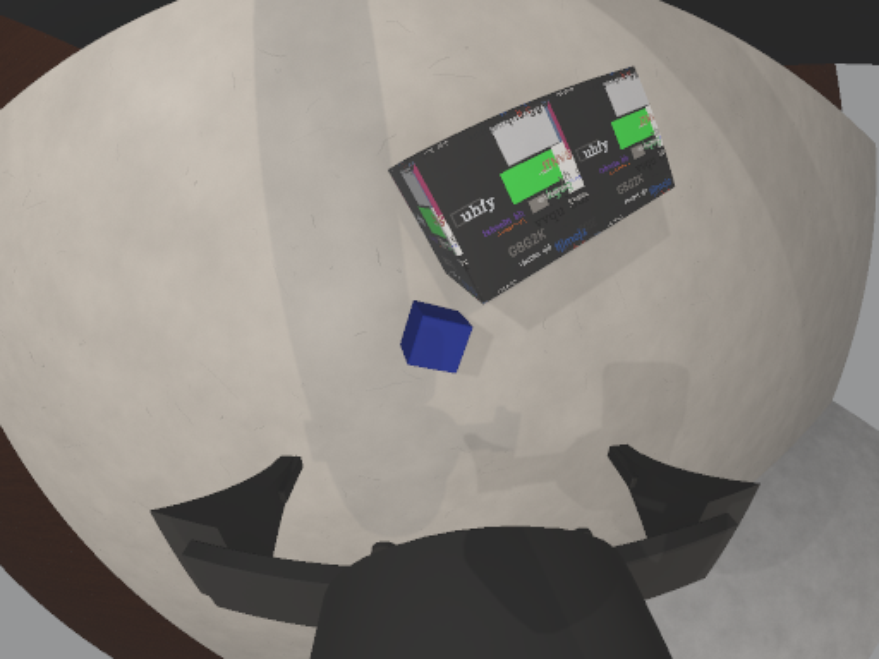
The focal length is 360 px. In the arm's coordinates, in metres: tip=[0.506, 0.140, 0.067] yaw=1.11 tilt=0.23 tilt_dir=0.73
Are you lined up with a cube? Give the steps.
Cube: at (435, 337)
Spot straight below the gripper: (397, 319)
Gap right in the picture ≈ 0.017 m
Gap up in the picture ≈ -0.001 m
Picture right, in the arm's axes = (cos(yaw), sin(yaw)) = (cos(1.11), sin(1.11)) = (0.445, 0.896)
Picture up, in the arm's axes = (-sin(yaw), cos(yaw)) = (-0.896, 0.445)
Move = gap right × picture right + gap up × picture up = 0.017 × (0.445, 0.896) + (-0.001) × (-0.896, 0.445) = (0.008, 0.015) m
Target = tip + move = (0.506, 0.140) + (0.008, 0.015) = (0.514, 0.155) m
Length of the move = √(0.008² + 0.015²) = 0.017 m
Lined up (within 0.02 m)? 0.017 < 0.02, so yes
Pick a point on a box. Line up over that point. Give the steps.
Box: at (536, 181)
Spot straight below the gripper: (397, 319)
Gap right in the picture ≈ 0.057 m
Gap up in the picture ≈ 0.087 m
Picture right, in the arm's axes = (cos(yaw), sin(yaw)) = (cos(1.11), sin(1.11)) = (0.445, 0.896)
Picture up, in the arm's axes = (-sin(yaw), cos(yaw)) = (-0.896, 0.445)
Move = gap right × picture right + gap up × picture up = 0.057 × (0.445, 0.896) + 0.087 × (-0.896, 0.445) = (-0.053, 0.090) m
Target = tip + move = (0.506, 0.140) + (-0.053, 0.090) = (0.453, 0.230) m
Length of the move = √((-0.053)² + 0.090²) = 0.104 m
Lined up before moving (within 0.02 m)? 0.104 ≥ 0.02, so no
